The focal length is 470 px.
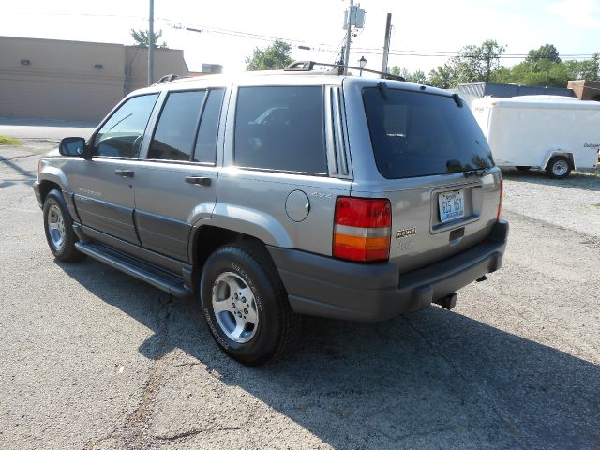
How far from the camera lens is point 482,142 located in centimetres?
376

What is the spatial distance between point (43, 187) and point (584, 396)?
217 inches

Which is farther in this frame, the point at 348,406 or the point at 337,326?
the point at 337,326

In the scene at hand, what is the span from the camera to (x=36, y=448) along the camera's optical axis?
242 cm

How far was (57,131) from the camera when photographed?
84.8 ft

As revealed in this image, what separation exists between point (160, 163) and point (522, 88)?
35.5 meters

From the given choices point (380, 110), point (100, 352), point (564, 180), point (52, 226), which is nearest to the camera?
point (380, 110)

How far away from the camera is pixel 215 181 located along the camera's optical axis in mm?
3203

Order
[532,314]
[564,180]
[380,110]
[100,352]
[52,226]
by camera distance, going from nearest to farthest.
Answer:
[380,110] < [100,352] < [532,314] < [52,226] < [564,180]

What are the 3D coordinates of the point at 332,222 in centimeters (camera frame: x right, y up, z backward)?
(18, 1, -262)

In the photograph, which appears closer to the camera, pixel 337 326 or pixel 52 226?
pixel 337 326

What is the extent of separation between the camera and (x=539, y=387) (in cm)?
307

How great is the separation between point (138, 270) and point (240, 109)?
164cm

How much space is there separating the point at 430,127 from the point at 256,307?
1740 millimetres

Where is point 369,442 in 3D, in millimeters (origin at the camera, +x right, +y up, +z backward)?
(376, -1167, -2527)

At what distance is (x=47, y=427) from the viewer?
8.48ft

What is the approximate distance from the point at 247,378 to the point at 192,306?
1.31m

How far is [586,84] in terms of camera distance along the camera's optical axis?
3912 cm

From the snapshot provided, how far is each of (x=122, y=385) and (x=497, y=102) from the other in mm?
13362

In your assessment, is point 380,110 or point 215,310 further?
point 215,310

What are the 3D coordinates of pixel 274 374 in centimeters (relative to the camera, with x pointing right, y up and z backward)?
(-17, -101, -316)

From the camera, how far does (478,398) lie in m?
2.94

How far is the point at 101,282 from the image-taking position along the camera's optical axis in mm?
4707
